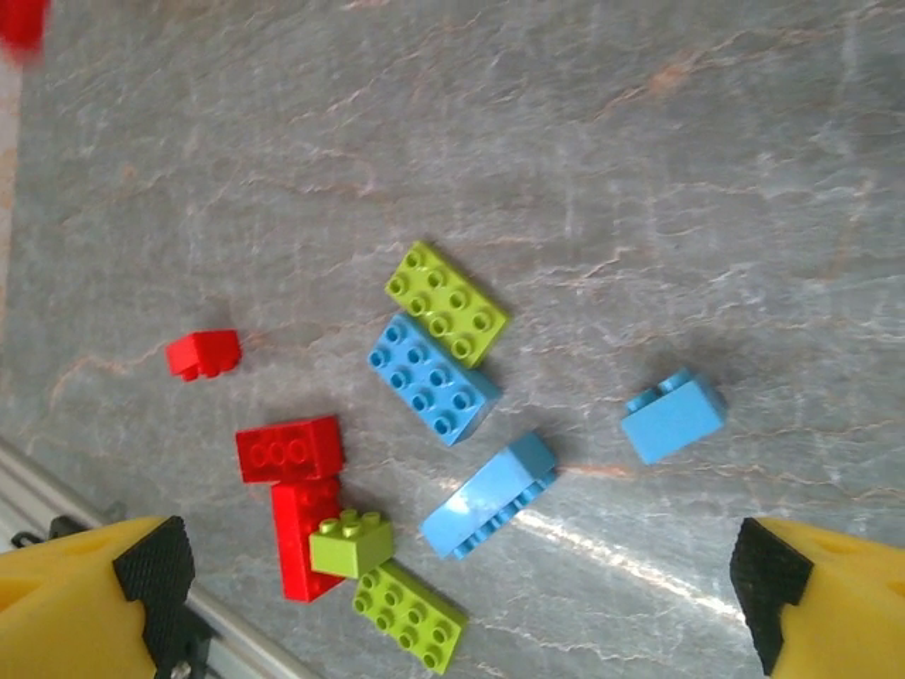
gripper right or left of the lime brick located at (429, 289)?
right
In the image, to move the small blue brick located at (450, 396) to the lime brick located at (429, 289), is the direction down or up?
up
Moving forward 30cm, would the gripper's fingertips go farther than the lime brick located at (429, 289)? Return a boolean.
true
